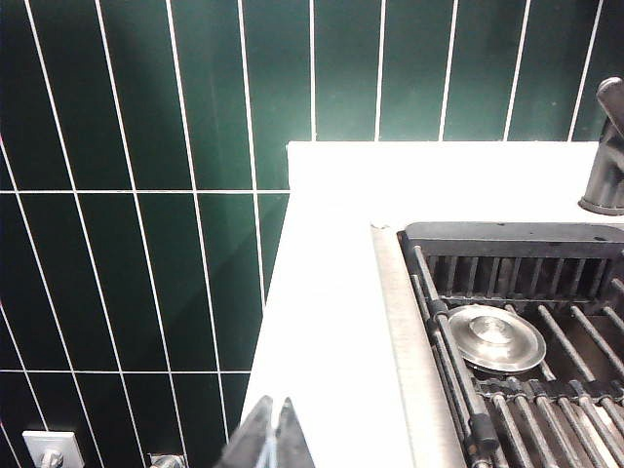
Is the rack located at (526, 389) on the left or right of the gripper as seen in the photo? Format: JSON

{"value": "right"}

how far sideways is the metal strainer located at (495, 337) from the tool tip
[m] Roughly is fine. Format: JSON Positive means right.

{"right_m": 0.15}

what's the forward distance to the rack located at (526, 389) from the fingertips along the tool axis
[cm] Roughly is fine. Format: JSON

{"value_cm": 18}

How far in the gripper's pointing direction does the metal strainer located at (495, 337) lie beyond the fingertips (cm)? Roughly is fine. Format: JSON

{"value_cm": 22}

